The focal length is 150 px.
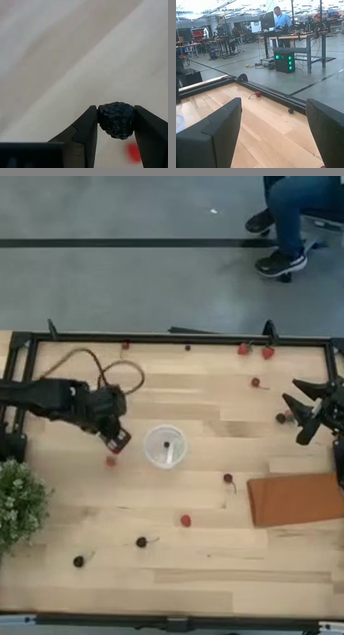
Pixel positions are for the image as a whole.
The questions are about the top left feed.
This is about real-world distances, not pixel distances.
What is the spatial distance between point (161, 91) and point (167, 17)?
103 mm

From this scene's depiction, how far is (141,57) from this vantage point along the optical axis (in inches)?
7.68

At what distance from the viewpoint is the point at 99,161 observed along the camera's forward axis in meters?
0.19

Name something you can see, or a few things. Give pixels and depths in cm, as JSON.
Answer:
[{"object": "dark berry", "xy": [115, 119], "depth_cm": 8.9}]

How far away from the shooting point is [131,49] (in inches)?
7.69

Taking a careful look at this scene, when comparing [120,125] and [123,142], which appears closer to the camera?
[120,125]

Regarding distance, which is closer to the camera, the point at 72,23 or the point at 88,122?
the point at 88,122

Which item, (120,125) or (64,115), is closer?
(120,125)

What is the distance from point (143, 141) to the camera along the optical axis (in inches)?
3.05

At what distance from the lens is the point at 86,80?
192mm

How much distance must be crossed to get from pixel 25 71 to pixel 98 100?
9.6 cm

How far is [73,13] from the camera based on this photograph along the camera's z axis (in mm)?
196

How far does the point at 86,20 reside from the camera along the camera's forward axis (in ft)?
0.64

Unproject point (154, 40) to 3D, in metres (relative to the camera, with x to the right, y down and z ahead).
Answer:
(0.095, -0.059, 0.197)

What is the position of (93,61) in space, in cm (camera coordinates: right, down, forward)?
(1.2, -2.8, 19.3)

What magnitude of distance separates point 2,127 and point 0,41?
10.3 cm

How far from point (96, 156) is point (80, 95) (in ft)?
0.26

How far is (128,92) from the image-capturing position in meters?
0.19
